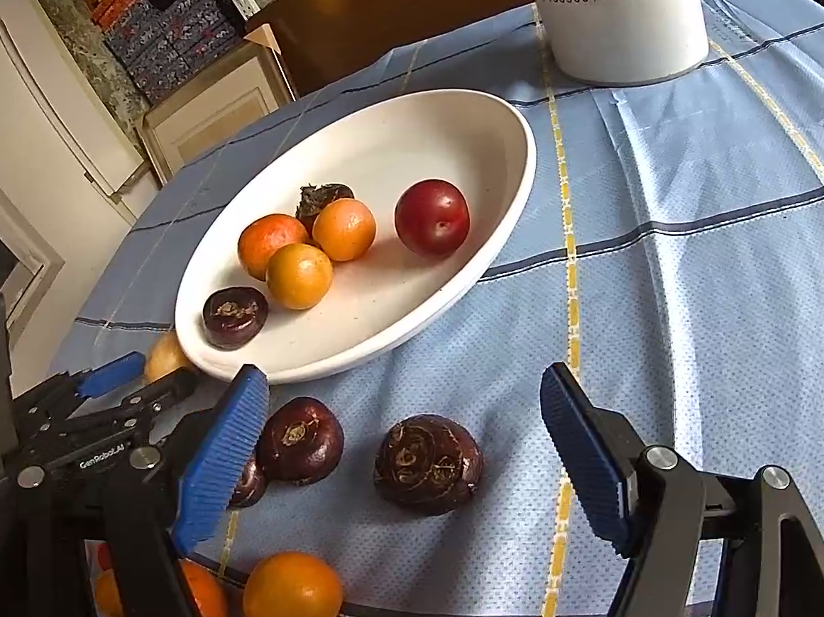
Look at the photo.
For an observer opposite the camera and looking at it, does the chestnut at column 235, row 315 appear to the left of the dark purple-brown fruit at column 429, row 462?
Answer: no
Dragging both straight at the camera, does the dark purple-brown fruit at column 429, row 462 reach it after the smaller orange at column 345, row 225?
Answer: no
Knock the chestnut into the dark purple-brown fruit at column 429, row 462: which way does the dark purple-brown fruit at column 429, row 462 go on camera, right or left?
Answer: right
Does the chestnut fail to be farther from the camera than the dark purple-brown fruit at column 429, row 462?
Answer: no
